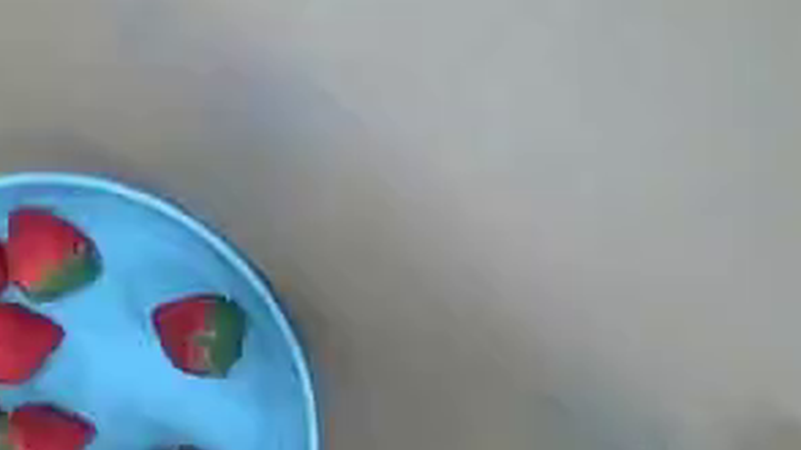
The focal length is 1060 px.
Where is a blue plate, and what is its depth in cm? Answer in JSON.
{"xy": [257, 415], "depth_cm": 40.6}
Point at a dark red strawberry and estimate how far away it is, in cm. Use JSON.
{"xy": [202, 328], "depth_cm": 37.4}
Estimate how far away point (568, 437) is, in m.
0.403
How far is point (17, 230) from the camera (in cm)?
38.7
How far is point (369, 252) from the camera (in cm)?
39.9
